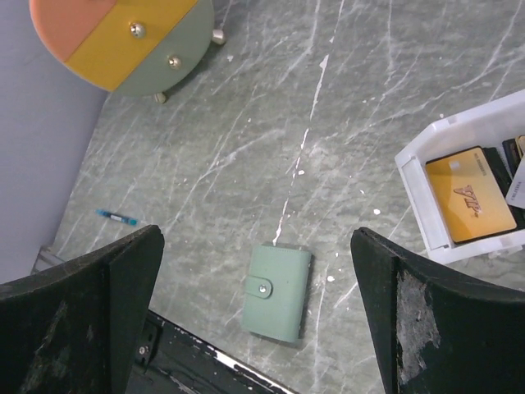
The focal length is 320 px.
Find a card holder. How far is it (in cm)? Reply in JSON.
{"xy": [277, 275], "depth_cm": 39.1}
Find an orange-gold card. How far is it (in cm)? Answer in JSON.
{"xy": [471, 199], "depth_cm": 31.4}
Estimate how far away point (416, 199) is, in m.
0.323
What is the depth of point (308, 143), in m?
0.438
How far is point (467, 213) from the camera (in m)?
0.313
